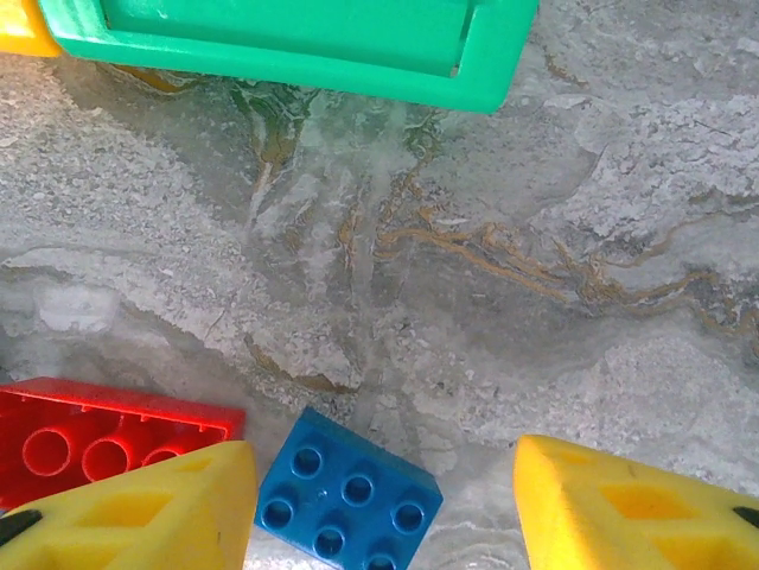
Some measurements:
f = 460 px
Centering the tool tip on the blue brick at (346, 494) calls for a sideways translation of 1.0 centimetres to the left.
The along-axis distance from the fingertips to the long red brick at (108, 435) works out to 2.9 centimetres.
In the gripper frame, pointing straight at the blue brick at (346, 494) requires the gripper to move down.
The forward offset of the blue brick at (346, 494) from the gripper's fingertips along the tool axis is 2.0 centimetres.
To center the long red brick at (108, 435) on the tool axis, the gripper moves 7.7 centimetres to the left and 2.1 centimetres down.
